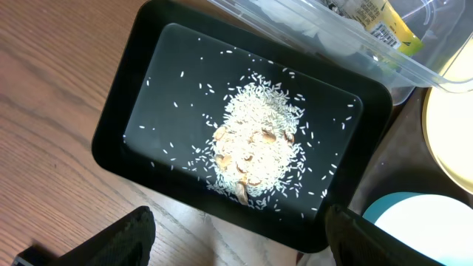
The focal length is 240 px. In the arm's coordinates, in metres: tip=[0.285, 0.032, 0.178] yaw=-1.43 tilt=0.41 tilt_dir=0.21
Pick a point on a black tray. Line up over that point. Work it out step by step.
Black tray: at (148, 86)
Spot straight below the gripper: (241, 156)
Offset right in the image ≈ -0.111 m
Offset up in the image ≈ 0.080 m
Image right, in the arm's axes = (cos(yaw), sin(yaw)) = (cos(-1.43), sin(-1.43)) = (0.140, -0.990)
Image up, in the arm's axes = (-sin(yaw), cos(yaw)) = (0.990, 0.140)
Move = offset right × image right + offset up × image up = -0.111 × (0.140, -0.990) + 0.080 × (0.990, 0.140) = (0.064, 0.121) m
Goal = tip + move = (0.285, 0.032) + (0.064, 0.121) = (0.349, 0.153) m
Distance to move = √(0.064² + 0.121²) = 0.137 m
Lined up already (within 0.02 m)? 0.137 ≥ 0.02, so no
